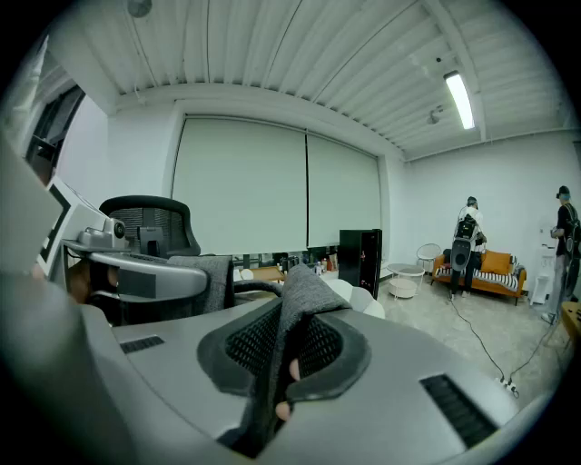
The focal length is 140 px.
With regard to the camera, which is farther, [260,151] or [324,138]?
[324,138]

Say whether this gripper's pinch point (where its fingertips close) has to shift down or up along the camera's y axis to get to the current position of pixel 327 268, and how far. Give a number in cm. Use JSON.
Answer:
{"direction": "down", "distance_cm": 55.0}

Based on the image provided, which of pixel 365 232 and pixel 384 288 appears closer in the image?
pixel 365 232

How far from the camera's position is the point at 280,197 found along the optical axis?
174.8 centimetres

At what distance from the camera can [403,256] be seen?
251.1 cm

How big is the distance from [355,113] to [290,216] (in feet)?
6.506

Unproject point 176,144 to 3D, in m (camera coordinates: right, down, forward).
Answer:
(-1.386, -1.033, 1.225)

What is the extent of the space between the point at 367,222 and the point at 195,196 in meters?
2.712

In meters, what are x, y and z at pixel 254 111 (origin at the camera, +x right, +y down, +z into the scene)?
(-0.464, -1.549, 1.436)

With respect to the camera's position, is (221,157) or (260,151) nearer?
(221,157)

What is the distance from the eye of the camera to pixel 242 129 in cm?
154.0

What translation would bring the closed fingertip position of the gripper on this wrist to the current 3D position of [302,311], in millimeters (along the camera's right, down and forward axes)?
(15, -4, -32)

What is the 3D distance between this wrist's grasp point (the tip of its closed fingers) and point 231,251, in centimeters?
160.6

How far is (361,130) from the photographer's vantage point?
1966 mm

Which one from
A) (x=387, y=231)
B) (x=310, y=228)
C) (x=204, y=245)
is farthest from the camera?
(x=387, y=231)

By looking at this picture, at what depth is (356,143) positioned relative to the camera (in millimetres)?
2093

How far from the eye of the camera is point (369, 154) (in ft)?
7.780

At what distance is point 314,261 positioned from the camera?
2.328 m

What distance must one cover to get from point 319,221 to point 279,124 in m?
1.523

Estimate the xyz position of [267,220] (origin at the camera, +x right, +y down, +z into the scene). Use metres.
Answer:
(-0.285, -0.114, 1.695)

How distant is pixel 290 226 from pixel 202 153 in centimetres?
145.8

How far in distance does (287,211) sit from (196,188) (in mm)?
1155

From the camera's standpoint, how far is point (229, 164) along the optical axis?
150.9 centimetres

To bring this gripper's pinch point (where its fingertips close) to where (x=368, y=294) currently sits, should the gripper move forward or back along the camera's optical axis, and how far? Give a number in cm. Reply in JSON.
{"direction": "forward", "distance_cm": 115.3}

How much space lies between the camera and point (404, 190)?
2551 mm

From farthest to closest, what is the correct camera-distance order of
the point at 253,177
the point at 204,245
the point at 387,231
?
the point at 387,231 → the point at 253,177 → the point at 204,245

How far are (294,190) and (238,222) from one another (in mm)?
847
